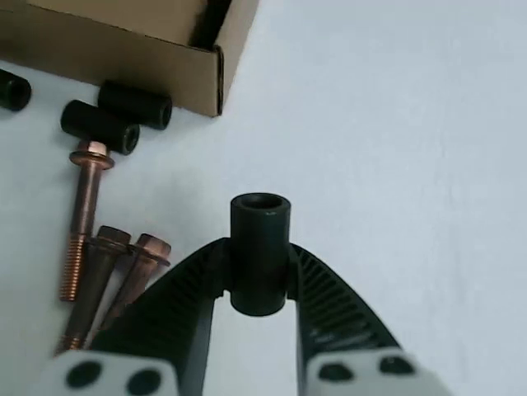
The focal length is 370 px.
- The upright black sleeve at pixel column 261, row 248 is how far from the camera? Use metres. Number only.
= 0.125
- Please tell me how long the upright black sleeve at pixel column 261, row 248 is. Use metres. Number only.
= 0.044
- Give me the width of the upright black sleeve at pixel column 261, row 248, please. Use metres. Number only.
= 0.021
